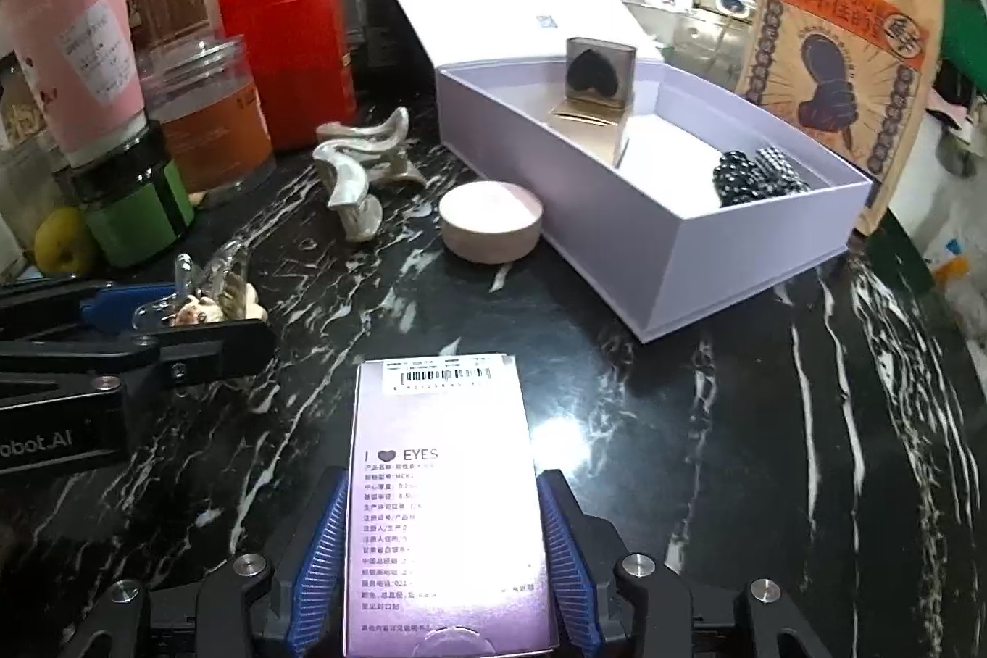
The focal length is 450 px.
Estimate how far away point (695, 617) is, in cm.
6.4
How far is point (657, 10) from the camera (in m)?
0.30
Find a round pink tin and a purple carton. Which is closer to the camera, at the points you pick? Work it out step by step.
Round pink tin: at (490, 221), depth ≈ 19.4 cm
Purple carton: at (447, 504), depth ≈ 10.7 cm
Compare the depths: 10.7 < 19.4
Closer: purple carton
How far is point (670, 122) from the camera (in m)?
0.33
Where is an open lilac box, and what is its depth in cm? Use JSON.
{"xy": [708, 243], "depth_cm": 14.1}
